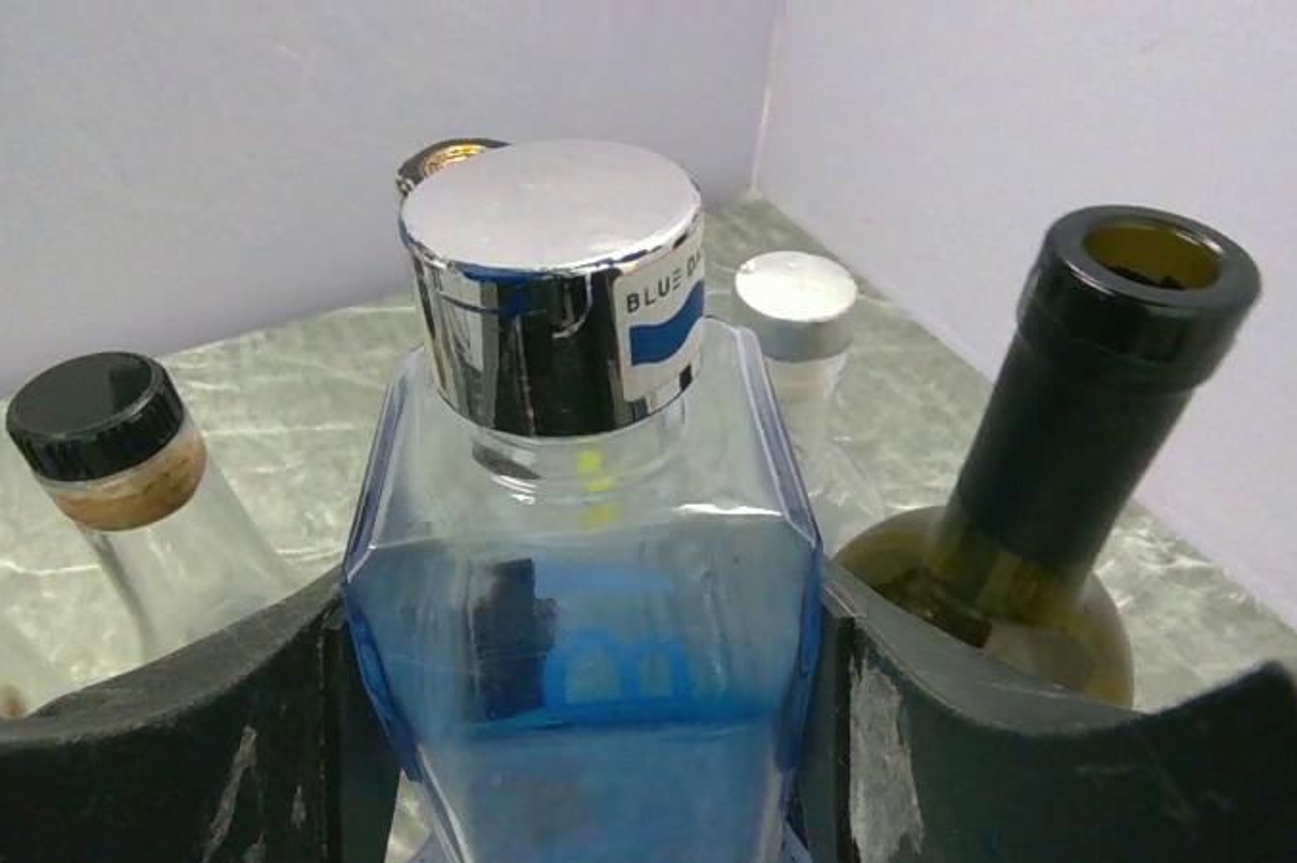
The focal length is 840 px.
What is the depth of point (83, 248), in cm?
53.2
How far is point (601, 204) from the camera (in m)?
0.091
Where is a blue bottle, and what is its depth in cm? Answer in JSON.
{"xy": [580, 576], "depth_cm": 10.2}
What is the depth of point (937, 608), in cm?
17.4
